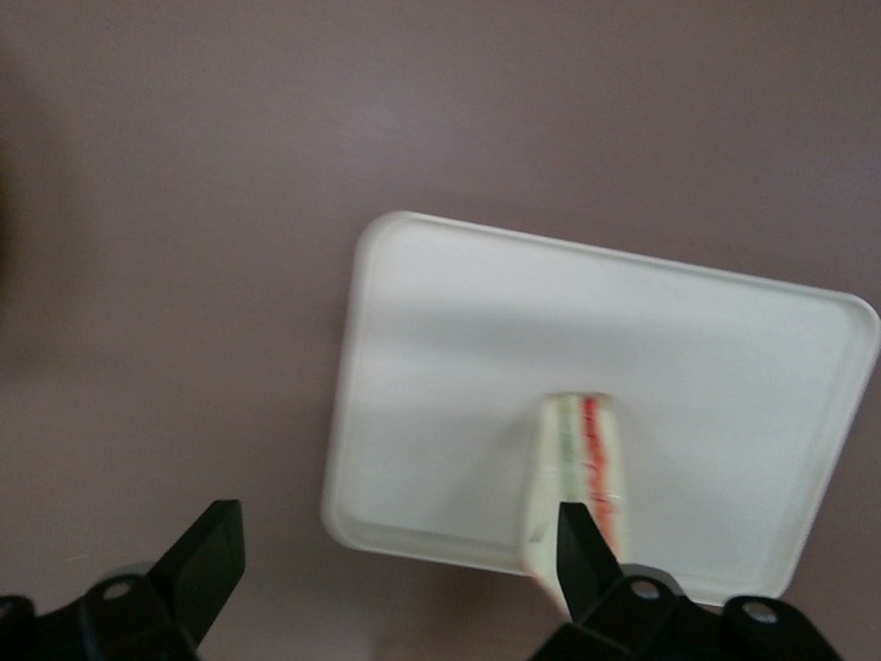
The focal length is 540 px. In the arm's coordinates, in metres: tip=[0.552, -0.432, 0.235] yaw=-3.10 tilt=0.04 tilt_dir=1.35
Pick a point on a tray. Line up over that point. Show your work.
Tray: pixel (454, 346)
Where the gripper would land: (429, 344)
Error right in the picture ≈ 0.019 m
Error up in the picture ≈ -0.002 m
Picture right, in the arm's axes = (cos(yaw), sin(yaw)) = (cos(-3.10), sin(-3.10)) = (-0.999, -0.042)
Picture up, in the arm's axes = (-sin(yaw), cos(yaw)) = (0.042, -0.999)
Move = error right * picture right + error up * picture up = 0.019 * (-0.999, -0.042) + (-0.002) * (0.042, -0.999) = (-0.019, 0.001) m
New position = tip + move = (0.552, -0.432) + (-0.019, 0.001) = (0.533, -0.431) m
Distance to move = sqrt((-0.019)^2 + 0.001^2) = 0.019 m
Already lined up (within 0.02 m)? 0.019 < 0.02, so yes
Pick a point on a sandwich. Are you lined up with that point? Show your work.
Sandwich: pixel (584, 455)
Where the gripper would land: (429, 344)
Error right in the picture ≈ 0.117 m
Error up in the picture ≈ -0.088 m
Picture right, in the arm's axes = (cos(yaw), sin(yaw)) = (cos(-3.10), sin(-3.10)) = (-0.999, -0.042)
Picture up, in the arm's axes = (-sin(yaw), cos(yaw)) = (0.042, -0.999)
Move = error right * picture right + error up * picture up = 0.117 * (-0.999, -0.042) + (-0.088) * (0.042, -0.999) = (-0.121, 0.083) m
New position = tip + move = (0.552, -0.432) + (-0.121, 0.083) = (0.431, -0.349) m
Distance to move = sqrt((-0.121)^2 + 0.083^2) = 0.147 m
Lined up (within 0.02 m)? 0.147 >= 0.02, so no
